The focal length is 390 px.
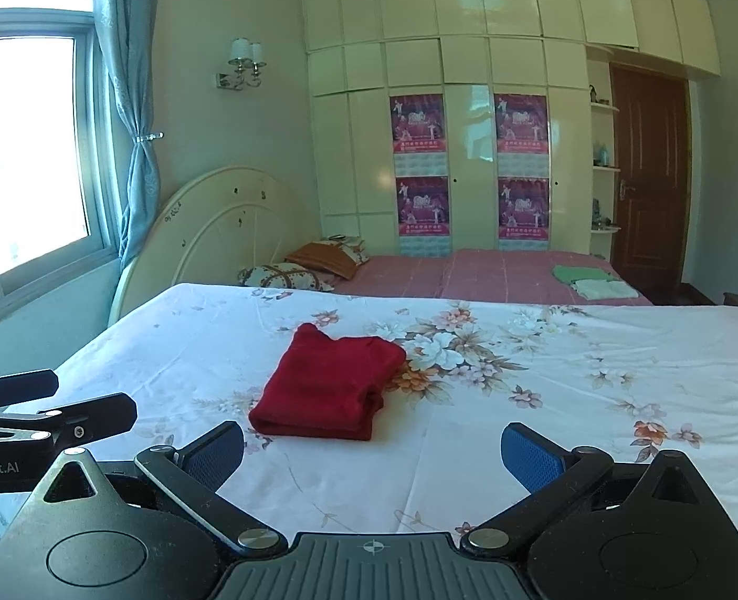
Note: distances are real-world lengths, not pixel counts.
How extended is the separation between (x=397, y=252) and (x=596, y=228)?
1598mm

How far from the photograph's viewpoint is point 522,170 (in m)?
2.559

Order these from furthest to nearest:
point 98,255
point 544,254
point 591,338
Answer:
point 544,254 > point 98,255 > point 591,338

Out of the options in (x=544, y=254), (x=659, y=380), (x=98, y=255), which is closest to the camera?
(x=659, y=380)

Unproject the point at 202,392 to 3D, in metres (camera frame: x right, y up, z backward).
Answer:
(-0.291, -0.158, -0.628)

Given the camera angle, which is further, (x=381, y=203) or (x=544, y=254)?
(x=381, y=203)

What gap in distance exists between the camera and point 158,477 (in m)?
0.071

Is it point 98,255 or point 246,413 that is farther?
point 98,255

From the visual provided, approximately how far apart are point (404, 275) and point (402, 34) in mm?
1819

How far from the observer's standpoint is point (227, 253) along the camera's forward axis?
5.832 ft

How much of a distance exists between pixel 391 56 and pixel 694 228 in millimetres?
2998

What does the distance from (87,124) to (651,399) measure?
1778mm

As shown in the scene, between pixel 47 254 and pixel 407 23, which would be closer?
pixel 47 254

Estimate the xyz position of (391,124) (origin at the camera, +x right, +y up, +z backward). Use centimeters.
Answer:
(16.2, 128.6, -266.8)

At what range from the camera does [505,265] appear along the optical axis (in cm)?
201.0

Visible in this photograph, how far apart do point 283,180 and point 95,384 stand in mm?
2026

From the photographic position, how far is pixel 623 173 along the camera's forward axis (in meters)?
2.687

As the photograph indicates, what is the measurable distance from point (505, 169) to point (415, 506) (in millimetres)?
2663

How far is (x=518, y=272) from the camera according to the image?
1.863 meters

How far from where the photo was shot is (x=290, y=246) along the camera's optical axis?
95.00 inches

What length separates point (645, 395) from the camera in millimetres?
495

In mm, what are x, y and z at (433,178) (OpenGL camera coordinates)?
(468, 893, -2747)

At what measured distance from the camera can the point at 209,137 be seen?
1.664m
